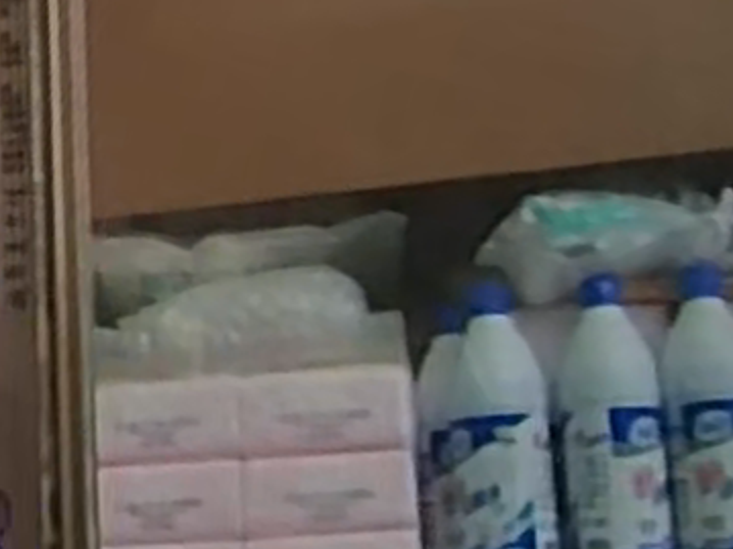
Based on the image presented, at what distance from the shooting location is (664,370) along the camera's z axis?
1.062 metres

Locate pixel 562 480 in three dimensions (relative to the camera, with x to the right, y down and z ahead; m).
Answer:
(0.134, 0.142, 1.049)

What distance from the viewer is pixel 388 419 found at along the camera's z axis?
1053 millimetres

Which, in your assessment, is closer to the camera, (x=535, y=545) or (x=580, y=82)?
(x=535, y=545)

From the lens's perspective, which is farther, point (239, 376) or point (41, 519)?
point (239, 376)

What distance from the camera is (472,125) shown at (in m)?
1.490

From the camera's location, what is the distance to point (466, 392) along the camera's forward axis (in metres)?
1.078

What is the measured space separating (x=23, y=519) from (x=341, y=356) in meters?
0.275

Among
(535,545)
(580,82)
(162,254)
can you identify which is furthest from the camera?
(580,82)

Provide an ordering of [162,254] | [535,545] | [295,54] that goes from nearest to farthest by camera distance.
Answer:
[535,545]
[162,254]
[295,54]

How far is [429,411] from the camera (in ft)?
3.652

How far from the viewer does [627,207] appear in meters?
1.089

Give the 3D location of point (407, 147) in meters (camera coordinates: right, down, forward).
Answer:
(0.041, -0.129, 1.563)

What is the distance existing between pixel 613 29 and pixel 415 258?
1.000 ft

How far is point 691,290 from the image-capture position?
43.79 inches

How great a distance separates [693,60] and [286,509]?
48.8 centimetres

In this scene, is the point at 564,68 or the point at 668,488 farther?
the point at 564,68

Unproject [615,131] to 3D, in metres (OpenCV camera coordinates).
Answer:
(0.209, -0.120, 1.296)

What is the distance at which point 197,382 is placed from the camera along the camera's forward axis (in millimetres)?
1080

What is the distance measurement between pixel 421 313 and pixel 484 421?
14.0cm

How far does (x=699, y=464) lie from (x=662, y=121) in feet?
0.990

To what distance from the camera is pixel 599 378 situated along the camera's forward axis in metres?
1.052

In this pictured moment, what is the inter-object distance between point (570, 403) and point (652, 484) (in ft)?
0.252
